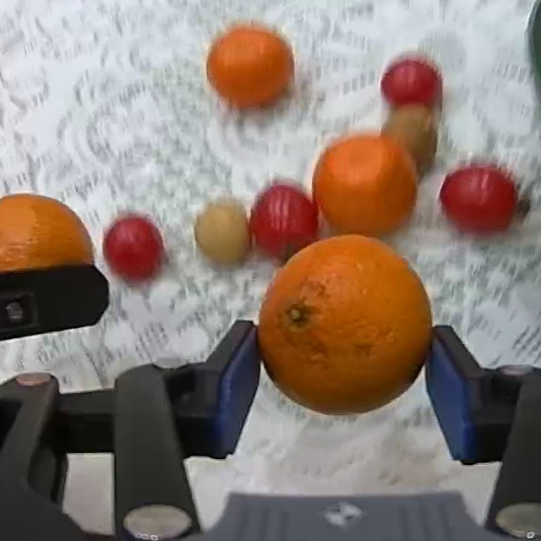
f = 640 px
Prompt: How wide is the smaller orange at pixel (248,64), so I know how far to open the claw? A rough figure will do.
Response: roughly 5 centimetres

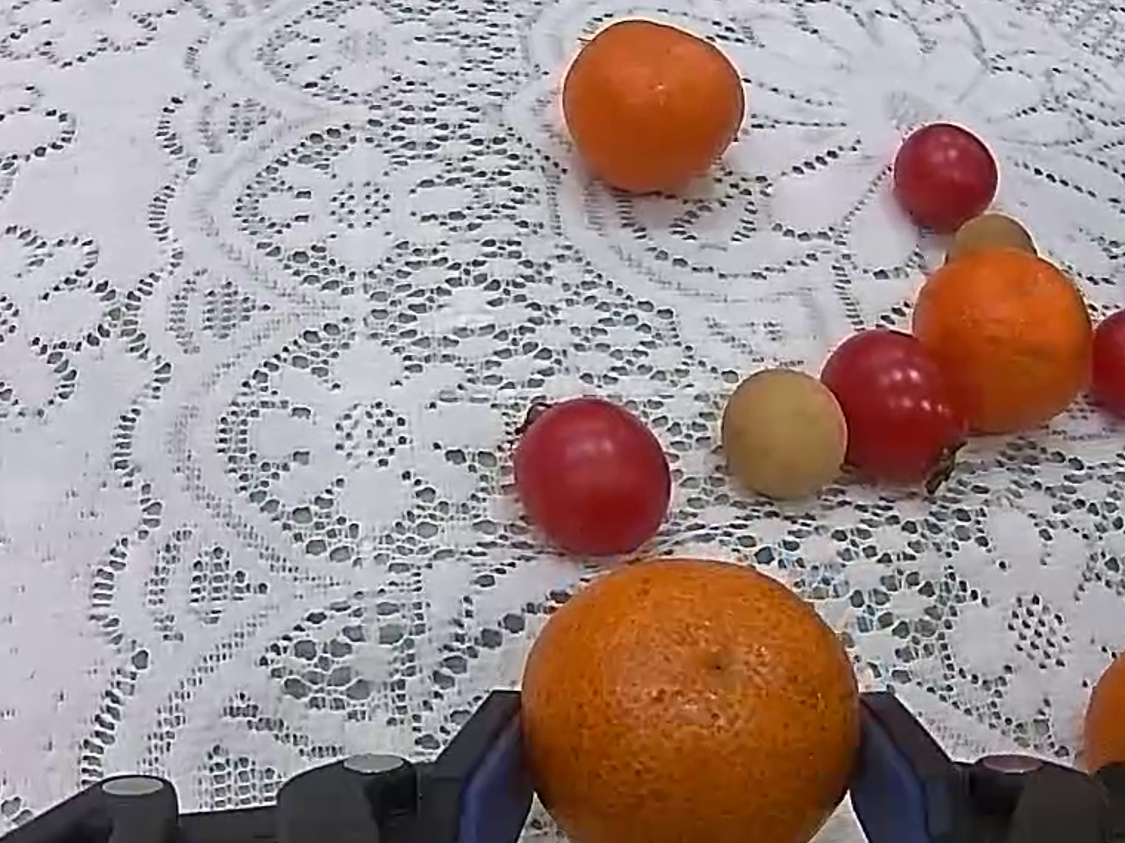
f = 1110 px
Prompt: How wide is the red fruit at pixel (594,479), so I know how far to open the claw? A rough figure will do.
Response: roughly 3 centimetres

